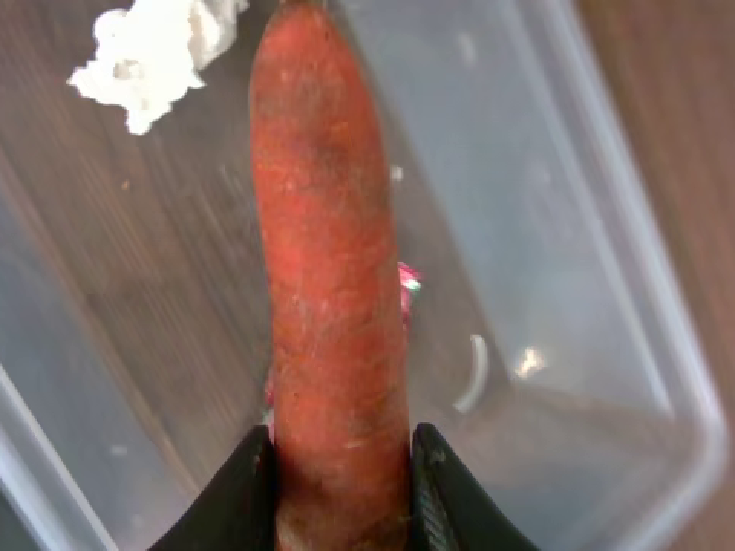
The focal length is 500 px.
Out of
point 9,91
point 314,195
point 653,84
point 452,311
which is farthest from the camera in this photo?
point 653,84

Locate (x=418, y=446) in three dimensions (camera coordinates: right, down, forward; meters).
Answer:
(0.009, 0.029, 0.084)

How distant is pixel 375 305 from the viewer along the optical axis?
0.275 feet

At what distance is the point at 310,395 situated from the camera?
8.3 cm

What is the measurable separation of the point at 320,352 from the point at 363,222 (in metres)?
0.02

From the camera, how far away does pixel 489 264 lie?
242 millimetres

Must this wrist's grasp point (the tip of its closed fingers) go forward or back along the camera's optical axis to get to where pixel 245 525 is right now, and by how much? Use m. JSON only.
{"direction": "back", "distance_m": 0.030}

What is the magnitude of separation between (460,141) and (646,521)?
16.2 centimetres

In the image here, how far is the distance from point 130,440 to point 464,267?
6.78 inches

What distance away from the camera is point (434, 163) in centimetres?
23.9

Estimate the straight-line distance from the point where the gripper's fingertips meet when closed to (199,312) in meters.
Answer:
0.13

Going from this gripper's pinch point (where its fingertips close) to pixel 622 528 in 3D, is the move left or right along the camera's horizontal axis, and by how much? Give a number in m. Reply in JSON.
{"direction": "right", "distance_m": 0.090}

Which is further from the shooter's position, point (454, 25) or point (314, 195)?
point (454, 25)

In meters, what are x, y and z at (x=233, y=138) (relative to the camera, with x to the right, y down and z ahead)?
(-0.059, -0.060, 0.215)

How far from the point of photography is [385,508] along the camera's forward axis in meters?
0.08

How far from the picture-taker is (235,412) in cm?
21.4

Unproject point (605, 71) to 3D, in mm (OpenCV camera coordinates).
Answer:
(139, -120, 295)

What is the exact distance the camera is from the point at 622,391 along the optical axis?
0.655ft

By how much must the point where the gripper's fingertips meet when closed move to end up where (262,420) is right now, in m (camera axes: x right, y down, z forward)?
(-0.042, 0.030, 0.123)

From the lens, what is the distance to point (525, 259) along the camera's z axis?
0.22 meters

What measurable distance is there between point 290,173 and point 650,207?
29.2 centimetres

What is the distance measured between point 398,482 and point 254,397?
0.476ft

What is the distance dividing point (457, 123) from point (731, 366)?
259 millimetres

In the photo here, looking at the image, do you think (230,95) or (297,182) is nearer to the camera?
(297,182)

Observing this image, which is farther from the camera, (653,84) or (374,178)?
(653,84)

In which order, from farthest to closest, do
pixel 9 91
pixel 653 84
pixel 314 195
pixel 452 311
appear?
pixel 653 84
pixel 452 311
pixel 9 91
pixel 314 195

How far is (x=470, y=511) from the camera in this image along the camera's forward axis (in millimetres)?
63
